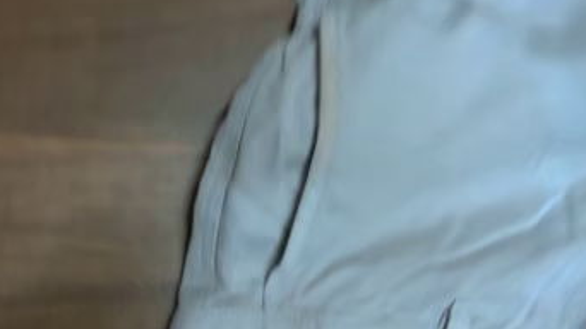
Q: How far is point (83, 309) from me, looking through this camera? In inches, please.
A: 9.4
Q: Quick check: how far is point (580, 57) from point (278, 5)? In inches, please.
A: 6.9
Q: Where along the depth axis is point (533, 225), counting from the camera? In inches, please.
A: 11.7
Q: How far back from the lens is point (278, 5)? In inches, please.
A: 11.4
Q: Depth of point (521, 230) from the viewer? In inches, please.
A: 11.6
Q: Between point (580, 57) and point (341, 156), which is nearer the lens?
A: point (341, 156)
Q: the depth at point (461, 81)? In inches, please.
A: 12.0
Q: Roughly how far is point (461, 81) from point (83, 309) in the actual scene? In inches, please.
A: 8.7
